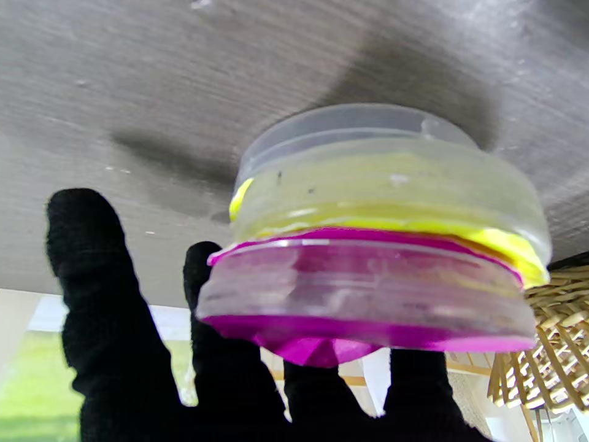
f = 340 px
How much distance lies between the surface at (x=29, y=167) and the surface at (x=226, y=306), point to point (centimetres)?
10.8 cm

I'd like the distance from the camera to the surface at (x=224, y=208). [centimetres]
15.0 cm

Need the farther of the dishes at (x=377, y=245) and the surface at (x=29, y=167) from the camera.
the surface at (x=29, y=167)

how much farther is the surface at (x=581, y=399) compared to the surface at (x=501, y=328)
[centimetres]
9.1 cm

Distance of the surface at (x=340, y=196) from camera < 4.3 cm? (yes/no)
no

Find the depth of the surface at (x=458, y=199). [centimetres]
6.6 cm

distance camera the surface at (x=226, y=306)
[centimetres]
7.2 cm

